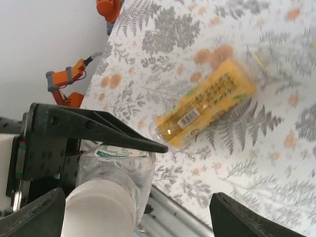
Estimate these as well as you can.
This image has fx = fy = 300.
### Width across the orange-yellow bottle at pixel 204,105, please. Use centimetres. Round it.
Roughly 6 cm

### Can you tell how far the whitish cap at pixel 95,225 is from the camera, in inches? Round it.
Roughly 6 in

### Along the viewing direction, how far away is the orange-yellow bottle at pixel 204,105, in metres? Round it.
Roughly 0.45 m

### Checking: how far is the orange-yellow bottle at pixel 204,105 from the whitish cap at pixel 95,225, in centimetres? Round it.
Roughly 34 cm

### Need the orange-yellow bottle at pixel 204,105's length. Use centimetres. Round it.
Roughly 16 cm

